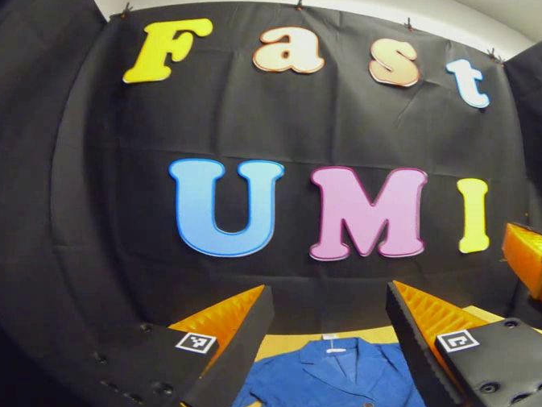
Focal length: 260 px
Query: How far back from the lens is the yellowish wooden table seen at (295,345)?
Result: 0.711 m
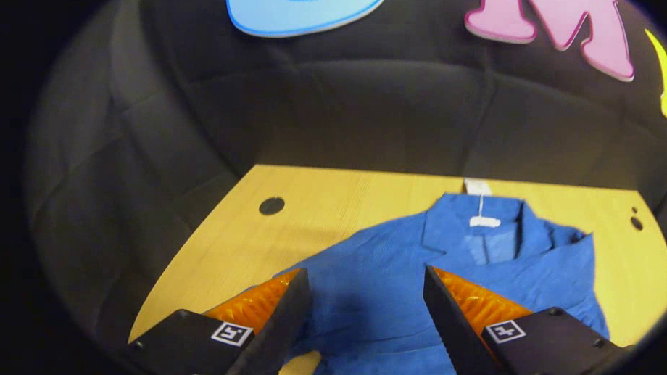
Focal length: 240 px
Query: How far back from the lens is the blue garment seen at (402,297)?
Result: 0.250 m
